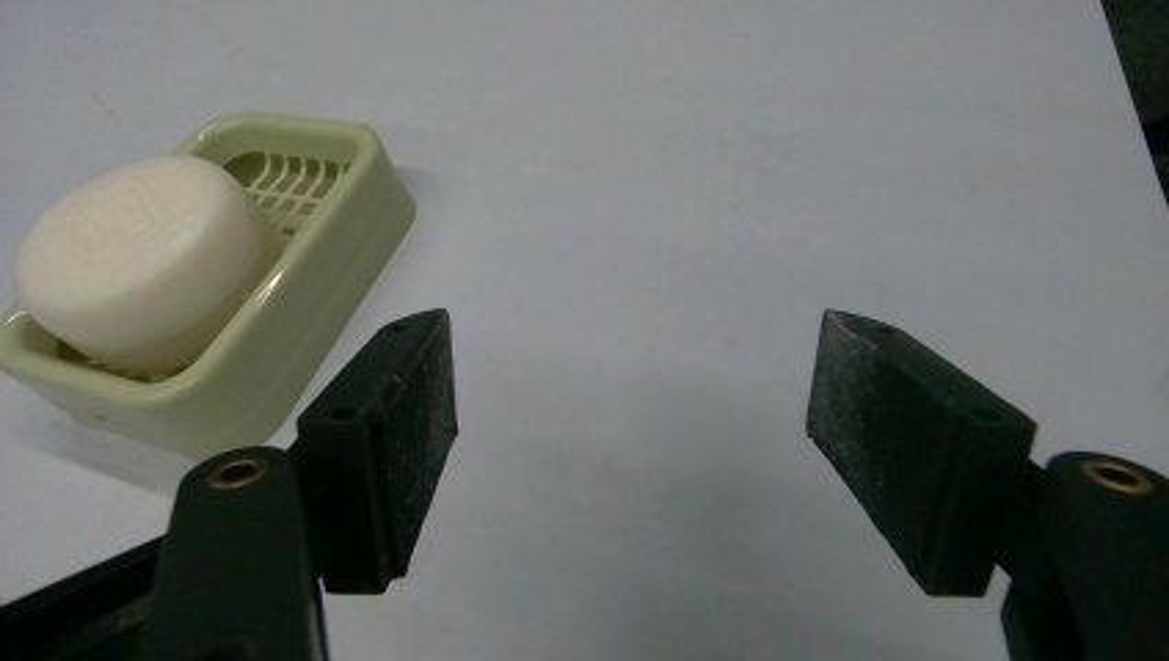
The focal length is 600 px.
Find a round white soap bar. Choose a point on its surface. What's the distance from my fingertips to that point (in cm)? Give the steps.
Where the fingertips would meet: pixel (630, 365), depth: about 11.2 cm
Round white soap bar: pixel (139, 260), depth: about 16.0 cm
Ahead = object depth - fingertip depth = 16.0 - 11.2 = 4.8 cm
Right of the fingertips: about -12.8 cm
Down from the fingertips: about -2.5 cm
Total distance = sqrt(ahead^2 + right^2 + down^2) = sqrt(4.8^2 + (-12.8)^2 + (-2.5)^2) = 13.9 cm
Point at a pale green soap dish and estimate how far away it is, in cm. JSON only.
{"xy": [329, 249], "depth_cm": 19.1}
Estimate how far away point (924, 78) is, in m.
0.244
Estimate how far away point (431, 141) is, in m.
0.258
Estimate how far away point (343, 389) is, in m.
0.075
